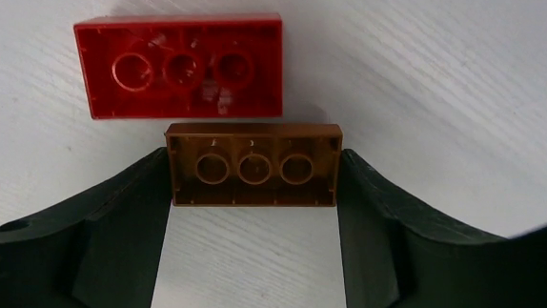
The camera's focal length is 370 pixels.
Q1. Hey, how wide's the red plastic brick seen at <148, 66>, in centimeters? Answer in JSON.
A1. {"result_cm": 3.2}

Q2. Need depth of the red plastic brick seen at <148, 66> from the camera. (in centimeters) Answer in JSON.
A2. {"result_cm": 11.6}

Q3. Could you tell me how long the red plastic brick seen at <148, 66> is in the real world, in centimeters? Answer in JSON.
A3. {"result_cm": 6.2}

